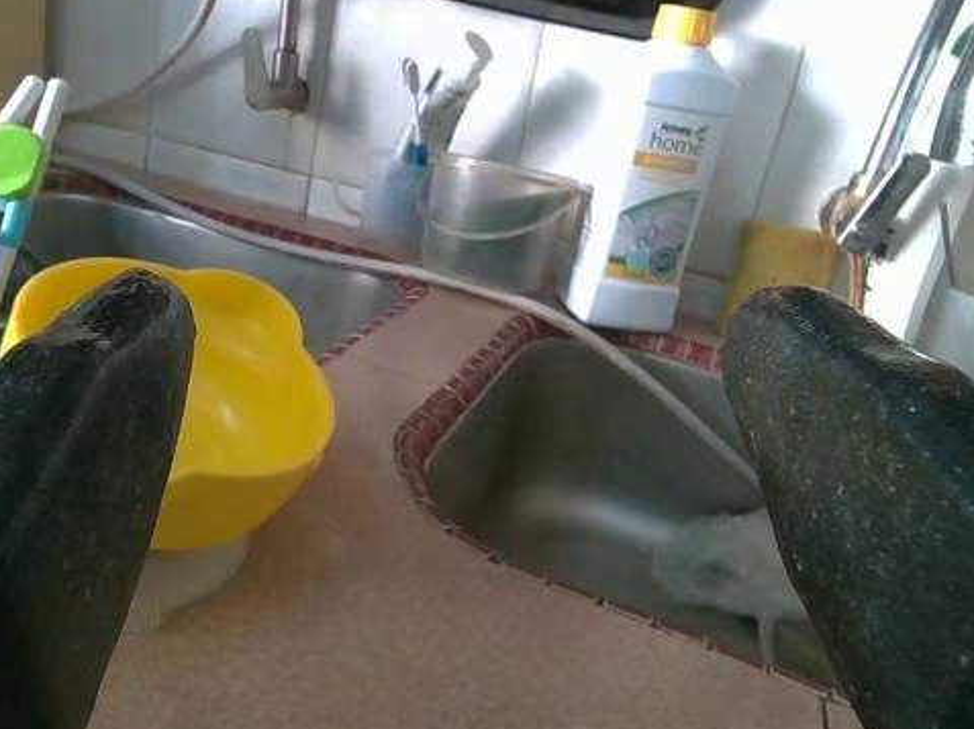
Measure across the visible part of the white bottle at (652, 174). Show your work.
Physical size ≈ 22.1 cm
Edges: (610, 325), (700, 10)
Apparent size = √((700 - 610)² + (325 - 10)²) = 328 px
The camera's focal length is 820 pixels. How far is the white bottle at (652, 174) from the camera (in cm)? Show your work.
Depth = focal length × physical size / apparent size = 820 × 22.1 / 328 = 55.2 cm
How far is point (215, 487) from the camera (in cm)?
22.0
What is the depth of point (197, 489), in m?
0.217
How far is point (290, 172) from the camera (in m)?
0.769
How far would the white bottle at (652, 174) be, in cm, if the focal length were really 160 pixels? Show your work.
Depth = focal length × physical size / apparent size = 160 × 22.1 / 328 = 10.8 cm
